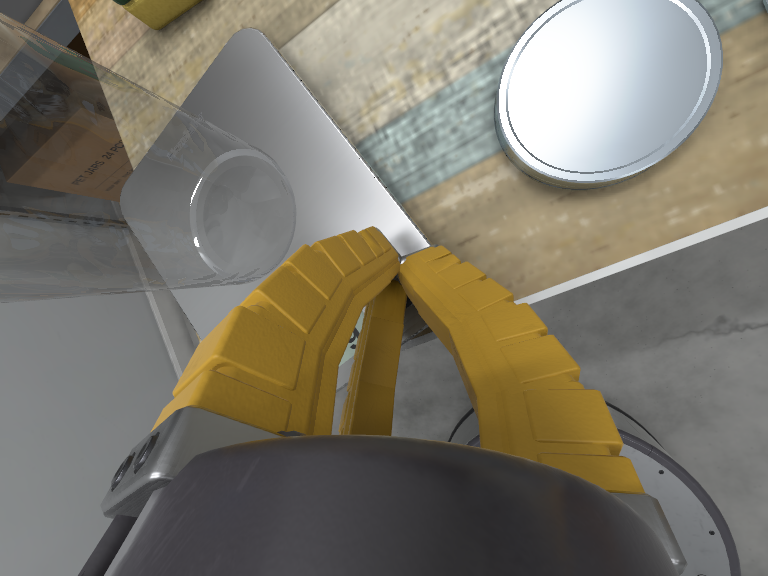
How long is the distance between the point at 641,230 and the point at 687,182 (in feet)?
0.091

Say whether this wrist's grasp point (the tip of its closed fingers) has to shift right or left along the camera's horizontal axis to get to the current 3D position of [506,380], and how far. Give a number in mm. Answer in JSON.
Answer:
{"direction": "right", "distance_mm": 23}

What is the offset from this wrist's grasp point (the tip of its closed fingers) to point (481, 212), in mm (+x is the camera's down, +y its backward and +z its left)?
(-35, -37, -50)

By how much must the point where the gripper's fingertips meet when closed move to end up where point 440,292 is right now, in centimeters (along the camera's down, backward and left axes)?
(0.9, 3.2, -1.4)

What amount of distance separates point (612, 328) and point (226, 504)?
1.001 meters

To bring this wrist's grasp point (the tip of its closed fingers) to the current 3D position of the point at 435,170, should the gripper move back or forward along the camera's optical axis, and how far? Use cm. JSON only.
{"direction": "forward", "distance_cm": 4.3}

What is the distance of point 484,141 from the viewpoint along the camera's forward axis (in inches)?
6.67

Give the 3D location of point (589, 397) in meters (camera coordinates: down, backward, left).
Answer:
(0.022, -0.062, -0.042)

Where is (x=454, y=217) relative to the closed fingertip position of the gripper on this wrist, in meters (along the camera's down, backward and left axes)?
(-0.033, -0.041, -0.036)

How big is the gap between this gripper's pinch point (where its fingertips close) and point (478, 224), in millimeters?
68

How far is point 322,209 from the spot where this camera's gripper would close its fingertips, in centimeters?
7.4

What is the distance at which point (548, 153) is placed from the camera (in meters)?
0.150

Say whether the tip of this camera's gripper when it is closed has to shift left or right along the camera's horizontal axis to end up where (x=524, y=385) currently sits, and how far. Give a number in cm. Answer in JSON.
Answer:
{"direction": "right", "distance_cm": 2.6}

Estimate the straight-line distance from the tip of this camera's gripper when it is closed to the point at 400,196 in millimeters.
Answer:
70

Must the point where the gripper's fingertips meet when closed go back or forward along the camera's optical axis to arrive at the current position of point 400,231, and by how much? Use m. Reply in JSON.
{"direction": "forward", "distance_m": 0.033}

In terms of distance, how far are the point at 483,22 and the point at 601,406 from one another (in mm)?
198

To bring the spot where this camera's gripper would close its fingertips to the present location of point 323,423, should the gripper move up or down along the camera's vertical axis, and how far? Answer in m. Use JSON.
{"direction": "down", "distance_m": 0.032}

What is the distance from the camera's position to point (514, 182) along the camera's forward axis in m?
0.166

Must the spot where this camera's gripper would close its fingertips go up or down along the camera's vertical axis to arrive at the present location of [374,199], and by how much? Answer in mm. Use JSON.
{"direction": "up", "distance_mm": 42}

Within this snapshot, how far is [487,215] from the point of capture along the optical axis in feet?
0.563
